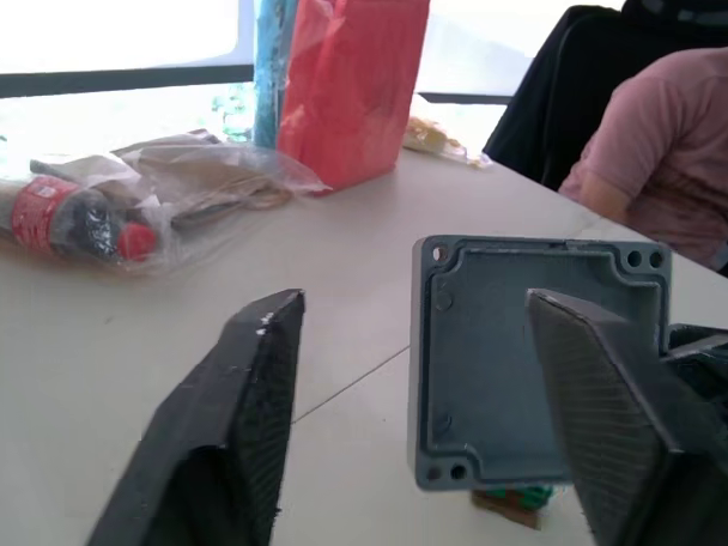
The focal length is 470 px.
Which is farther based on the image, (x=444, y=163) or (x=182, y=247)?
(x=444, y=163)

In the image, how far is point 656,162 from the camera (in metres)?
0.842

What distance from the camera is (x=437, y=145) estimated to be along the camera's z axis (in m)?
0.705

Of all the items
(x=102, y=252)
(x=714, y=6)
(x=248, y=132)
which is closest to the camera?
(x=102, y=252)

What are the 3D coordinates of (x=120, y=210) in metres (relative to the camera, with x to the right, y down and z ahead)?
(-0.192, -0.050, 0.371)

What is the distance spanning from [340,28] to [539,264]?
0.378 meters

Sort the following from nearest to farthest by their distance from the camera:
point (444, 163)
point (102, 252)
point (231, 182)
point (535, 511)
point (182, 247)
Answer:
point (535, 511) → point (102, 252) → point (182, 247) → point (231, 182) → point (444, 163)

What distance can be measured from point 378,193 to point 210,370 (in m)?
0.547

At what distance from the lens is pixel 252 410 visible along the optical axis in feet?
0.210

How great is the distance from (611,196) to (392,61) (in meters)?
0.553

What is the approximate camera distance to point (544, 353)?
9.5cm

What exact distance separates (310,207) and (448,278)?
421mm

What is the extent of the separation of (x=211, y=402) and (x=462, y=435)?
0.086 m

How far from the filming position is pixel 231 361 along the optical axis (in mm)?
69

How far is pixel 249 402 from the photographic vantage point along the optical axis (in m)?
0.063

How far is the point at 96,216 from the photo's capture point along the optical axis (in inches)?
14.30

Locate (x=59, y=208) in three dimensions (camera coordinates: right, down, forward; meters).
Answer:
(-0.230, -0.048, 0.355)

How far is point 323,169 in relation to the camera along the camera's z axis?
1.670 feet

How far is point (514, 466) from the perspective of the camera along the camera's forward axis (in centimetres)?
12.9

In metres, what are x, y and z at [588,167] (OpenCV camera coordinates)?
(0.428, -0.202, 0.881)

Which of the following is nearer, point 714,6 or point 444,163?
point 444,163

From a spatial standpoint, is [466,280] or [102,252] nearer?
[466,280]

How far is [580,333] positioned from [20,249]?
0.441 metres
